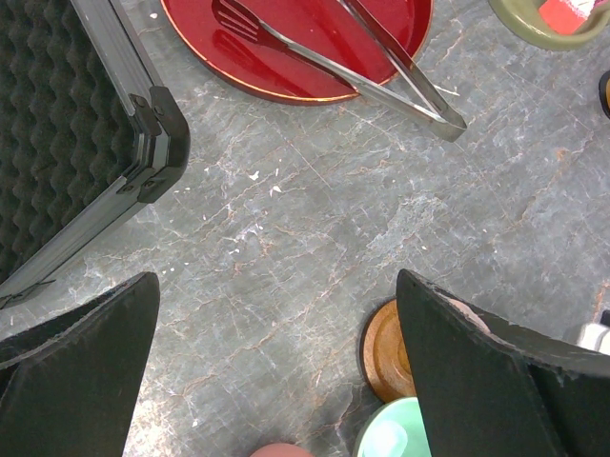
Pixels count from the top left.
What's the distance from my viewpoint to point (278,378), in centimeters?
36.2
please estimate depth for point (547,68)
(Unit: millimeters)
513
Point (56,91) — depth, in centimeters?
25.2
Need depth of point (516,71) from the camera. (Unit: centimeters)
50.1
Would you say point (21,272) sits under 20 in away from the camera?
yes
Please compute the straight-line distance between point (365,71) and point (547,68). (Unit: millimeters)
237
